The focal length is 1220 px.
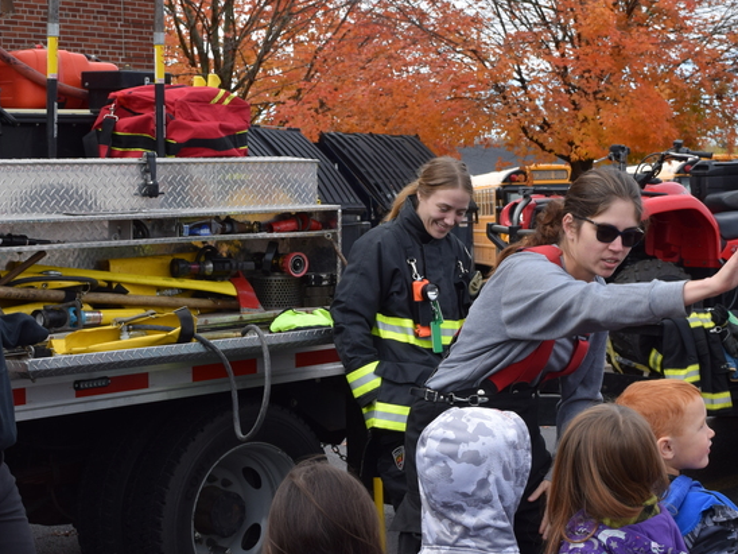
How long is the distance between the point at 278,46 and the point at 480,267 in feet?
21.6

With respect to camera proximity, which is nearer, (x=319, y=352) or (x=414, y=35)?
(x=319, y=352)

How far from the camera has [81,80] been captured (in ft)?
19.3

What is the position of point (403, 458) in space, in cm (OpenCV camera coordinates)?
(12, 62, 418)

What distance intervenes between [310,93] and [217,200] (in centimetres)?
1216

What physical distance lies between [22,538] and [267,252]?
6.49 feet

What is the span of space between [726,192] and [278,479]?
500 centimetres

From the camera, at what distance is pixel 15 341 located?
4100 millimetres

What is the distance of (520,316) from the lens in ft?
11.3

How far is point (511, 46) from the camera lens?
62.9ft

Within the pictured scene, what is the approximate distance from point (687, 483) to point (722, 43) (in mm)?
18823

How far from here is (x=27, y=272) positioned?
15.9 ft

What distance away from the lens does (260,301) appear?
545 centimetres

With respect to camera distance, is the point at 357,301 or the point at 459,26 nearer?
the point at 357,301

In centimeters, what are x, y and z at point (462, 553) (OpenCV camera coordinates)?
(20, 59, 259)

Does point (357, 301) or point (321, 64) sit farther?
point (321, 64)

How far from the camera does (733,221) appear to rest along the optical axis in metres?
8.09

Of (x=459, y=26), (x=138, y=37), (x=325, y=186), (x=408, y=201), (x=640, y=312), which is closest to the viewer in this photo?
(x=640, y=312)

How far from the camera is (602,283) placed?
3.46 meters

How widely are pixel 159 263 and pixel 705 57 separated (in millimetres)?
15412

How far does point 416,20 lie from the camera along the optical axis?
1878 cm

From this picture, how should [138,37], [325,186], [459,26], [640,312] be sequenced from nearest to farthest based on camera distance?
[640,312]
[325,186]
[138,37]
[459,26]

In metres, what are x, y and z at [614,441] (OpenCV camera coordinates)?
(0.56, 0.37, 2.75)
